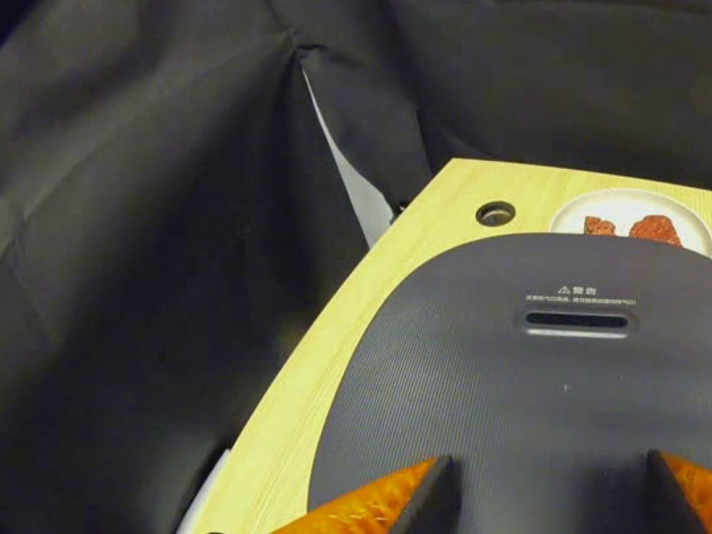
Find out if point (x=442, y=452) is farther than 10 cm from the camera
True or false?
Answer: true
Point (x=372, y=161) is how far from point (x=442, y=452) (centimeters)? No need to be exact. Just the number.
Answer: 97
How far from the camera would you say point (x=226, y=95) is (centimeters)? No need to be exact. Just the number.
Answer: 76
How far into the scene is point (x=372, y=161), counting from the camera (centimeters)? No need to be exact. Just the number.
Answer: 104
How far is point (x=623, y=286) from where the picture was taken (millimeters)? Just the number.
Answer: 178
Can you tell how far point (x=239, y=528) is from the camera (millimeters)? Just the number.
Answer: 380
